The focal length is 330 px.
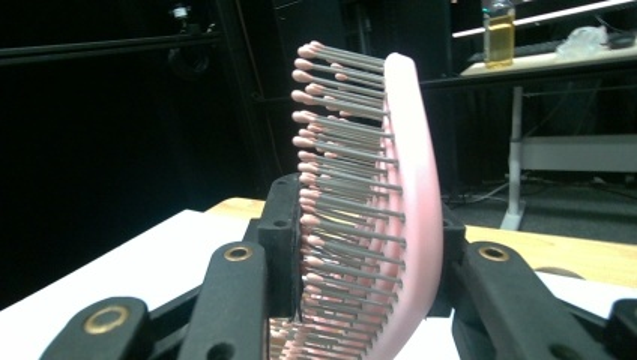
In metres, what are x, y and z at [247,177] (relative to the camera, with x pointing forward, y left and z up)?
(1.529, 0.328, 0.017)

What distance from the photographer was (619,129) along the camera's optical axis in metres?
1.237

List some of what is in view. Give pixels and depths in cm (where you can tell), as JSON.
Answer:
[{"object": "pink hairbrush", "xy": [376, 203]}, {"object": "bottle", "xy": [499, 35], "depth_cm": 98.4}]

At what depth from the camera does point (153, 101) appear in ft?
3.862

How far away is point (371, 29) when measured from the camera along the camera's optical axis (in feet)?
5.925

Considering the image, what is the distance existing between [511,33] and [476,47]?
0.369m

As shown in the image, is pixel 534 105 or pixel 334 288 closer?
pixel 334 288

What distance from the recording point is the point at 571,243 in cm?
33.7

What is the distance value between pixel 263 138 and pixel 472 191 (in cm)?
104.4

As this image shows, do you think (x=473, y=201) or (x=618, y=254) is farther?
(x=473, y=201)

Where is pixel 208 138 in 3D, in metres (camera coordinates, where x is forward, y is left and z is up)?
(1.360, 0.455, 0.178)

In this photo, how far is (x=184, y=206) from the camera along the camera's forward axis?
1.305 meters

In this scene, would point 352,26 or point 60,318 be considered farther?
point 352,26

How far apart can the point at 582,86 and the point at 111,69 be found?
67.03 inches

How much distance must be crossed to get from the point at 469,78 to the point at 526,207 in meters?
0.901

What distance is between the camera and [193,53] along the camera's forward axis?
1.268 meters

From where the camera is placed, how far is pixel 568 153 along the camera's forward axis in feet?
4.290

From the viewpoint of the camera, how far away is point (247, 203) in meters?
0.614
